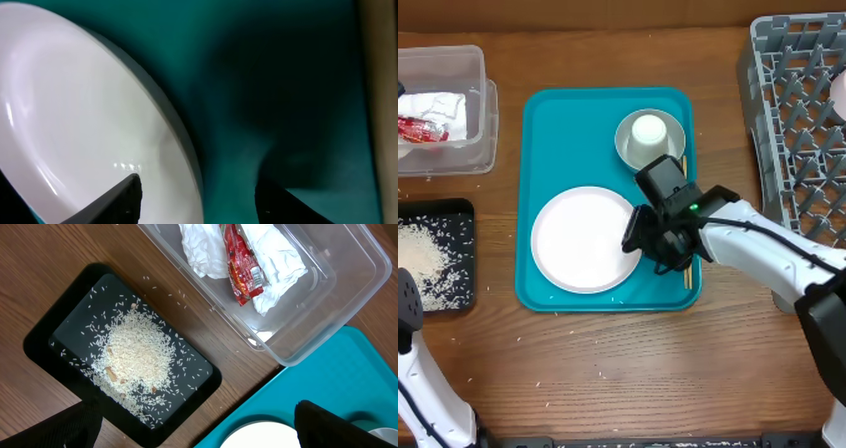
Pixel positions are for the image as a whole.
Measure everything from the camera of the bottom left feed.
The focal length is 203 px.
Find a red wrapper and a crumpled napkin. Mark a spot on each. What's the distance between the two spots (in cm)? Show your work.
Red wrapper: at (242, 267), depth ~ 31.1 cm
Crumpled napkin: at (205, 249), depth ~ 30.8 cm
Gap across the image ~ 6.3 cm
Depth gap = 31.1 - 30.8 = 0.3 cm
Straight-line distance = sqrt(gap across the image**2 + depth gap**2) = sqrt(6.3**2 + 0.3**2) = 6.3 cm
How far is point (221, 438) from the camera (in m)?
0.39
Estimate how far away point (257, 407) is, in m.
0.38
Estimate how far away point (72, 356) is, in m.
0.35
